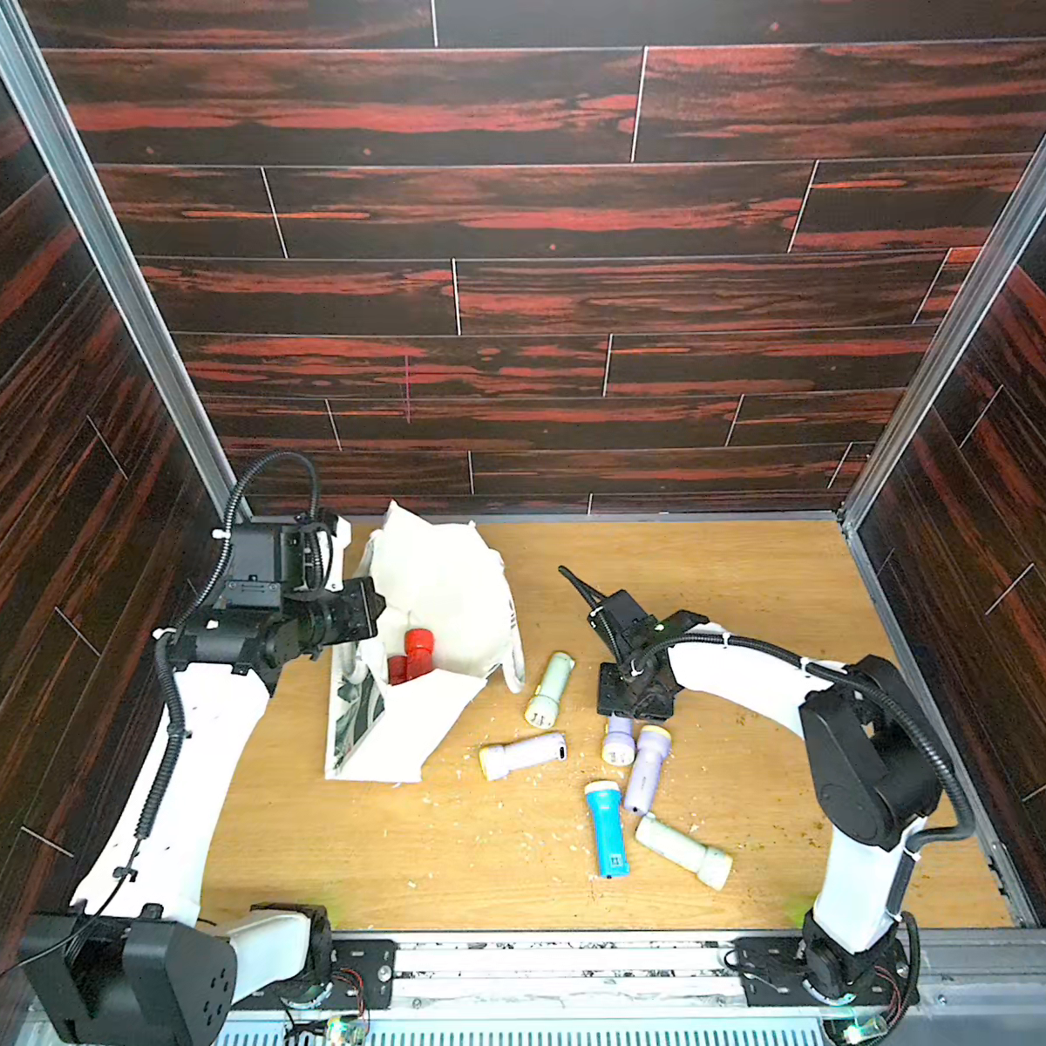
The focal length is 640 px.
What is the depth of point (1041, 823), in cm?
81.9
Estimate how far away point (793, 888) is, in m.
0.815
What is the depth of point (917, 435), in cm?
106.7
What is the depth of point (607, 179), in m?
0.781
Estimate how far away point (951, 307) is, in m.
0.928
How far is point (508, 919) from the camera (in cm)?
80.0
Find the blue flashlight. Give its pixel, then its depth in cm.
(606, 799), 85.3 cm
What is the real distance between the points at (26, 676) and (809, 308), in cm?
111.8
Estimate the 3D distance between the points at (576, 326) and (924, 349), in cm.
54.3
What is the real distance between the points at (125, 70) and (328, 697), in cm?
78.3
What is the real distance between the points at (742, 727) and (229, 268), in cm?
98.3
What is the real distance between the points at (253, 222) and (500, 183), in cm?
32.0
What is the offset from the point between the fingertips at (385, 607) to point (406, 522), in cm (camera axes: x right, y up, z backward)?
1.4, 10.8, -6.8
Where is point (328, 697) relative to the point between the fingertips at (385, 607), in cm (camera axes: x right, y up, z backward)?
-11.2, -13.6, -14.7
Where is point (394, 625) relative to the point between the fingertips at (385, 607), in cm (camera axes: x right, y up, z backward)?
-3.4, -3.9, -23.8
